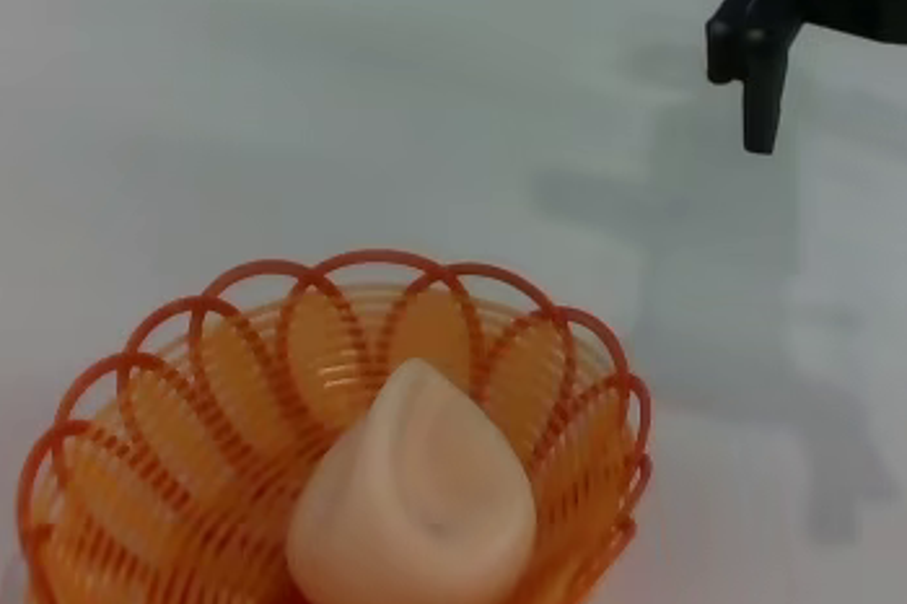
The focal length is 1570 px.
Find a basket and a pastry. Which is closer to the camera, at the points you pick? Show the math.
Basket: at (177, 346), depth ≈ 41.8 cm
Pastry: at (408, 514), depth ≈ 34.7 cm
Compare the depths: 34.7 < 41.8
Closer: pastry
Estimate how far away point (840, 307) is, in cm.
56.4
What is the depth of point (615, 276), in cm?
56.6
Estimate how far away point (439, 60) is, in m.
0.741
